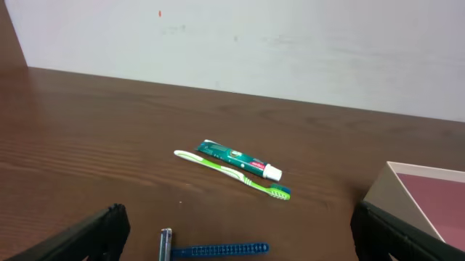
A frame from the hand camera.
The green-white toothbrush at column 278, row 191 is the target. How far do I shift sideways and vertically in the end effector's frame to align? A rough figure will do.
right 6 cm and down 15 cm
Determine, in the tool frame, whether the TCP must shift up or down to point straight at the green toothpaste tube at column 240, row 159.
down
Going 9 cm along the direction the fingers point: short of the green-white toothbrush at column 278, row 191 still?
yes
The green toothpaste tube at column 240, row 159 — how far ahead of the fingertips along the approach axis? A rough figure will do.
23 cm
